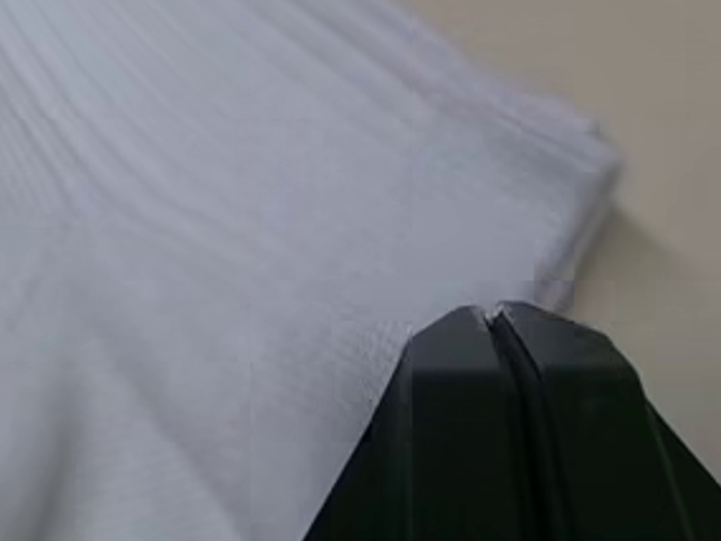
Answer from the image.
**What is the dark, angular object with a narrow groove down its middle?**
It appears to be the robot's gripper, with its two fingers close together.

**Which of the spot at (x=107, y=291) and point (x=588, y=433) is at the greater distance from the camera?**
the spot at (x=107, y=291)

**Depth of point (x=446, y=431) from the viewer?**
6.9cm

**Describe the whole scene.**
A pale piece of fabric with soft folds and creases lies on a plain beige surface, filling much of the view. A dark gripper reaches in from the bottom, near the edge of the fabric. The picture is somewhat blurry.

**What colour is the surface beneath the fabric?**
The surface is beige.

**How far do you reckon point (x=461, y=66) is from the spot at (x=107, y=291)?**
4.6cm

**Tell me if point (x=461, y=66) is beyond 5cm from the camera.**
yes

